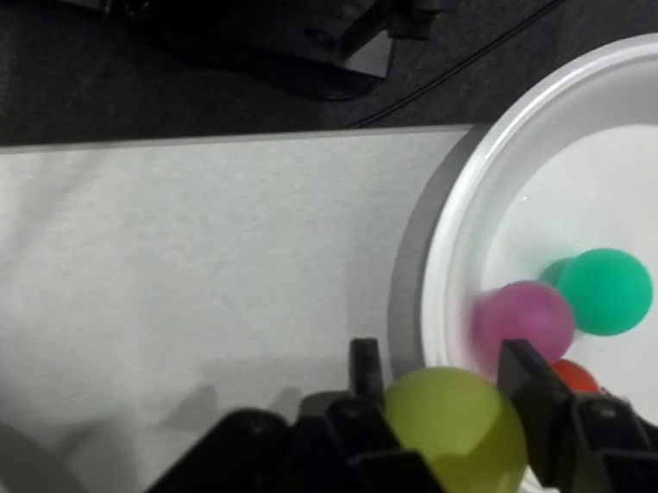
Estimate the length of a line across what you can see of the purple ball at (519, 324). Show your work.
Physical size ≈ 4.3 cm
Opposite edges: (472, 332), (572, 316)
Size in the image = √((572 − 472)² + (332 − 316)²) = 101 px
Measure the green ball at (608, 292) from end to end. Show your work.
Physical size ≈ 3.9 cm
Opposite edges: (586, 251), (629, 329)
Size in the image = √((629 − 586)² + (329 − 251)²) = 89 px
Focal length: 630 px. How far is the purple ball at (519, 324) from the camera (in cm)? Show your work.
Distance = focal length × physical size ÷ size in the image = 630 × 4.3 ÷ 101 = 26.8 cm
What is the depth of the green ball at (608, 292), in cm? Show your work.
Distance = focal length × physical size ÷ size in the image = 630 × 3.9 ÷ 89 = 27.6 cm
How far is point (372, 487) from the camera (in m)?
0.10
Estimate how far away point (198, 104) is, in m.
1.01
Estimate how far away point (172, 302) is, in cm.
27.0
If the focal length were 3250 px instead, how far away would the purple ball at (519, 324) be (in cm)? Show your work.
Distance = focal length × physical size ÷ size in the image = 3250 × 4.3 ÷ 101 = 138.4 cm
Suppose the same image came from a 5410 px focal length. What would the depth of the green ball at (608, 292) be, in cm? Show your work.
Distance = focal length × physical size ÷ size in the image = 5410 × 3.9 ÷ 89 = 237.1 cm
